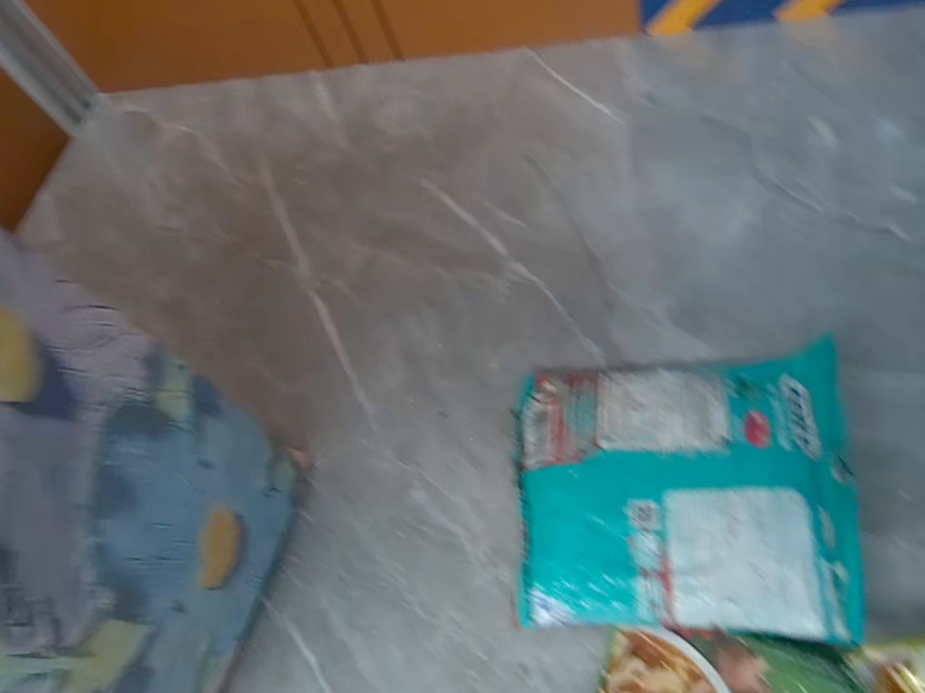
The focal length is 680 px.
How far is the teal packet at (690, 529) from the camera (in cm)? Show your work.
Real size ≈ 12.2 cm
Endpoints: (689, 365), (691, 627)
Size in pixels = √((691 − 689)² + (627 − 365)²) = 262 px
Depth = focal length × real size / size in pixels = 680 × 12.2 / 262 = 31.7 cm
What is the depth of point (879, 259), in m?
0.36
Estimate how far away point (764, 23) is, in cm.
45.7
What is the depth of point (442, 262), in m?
0.47
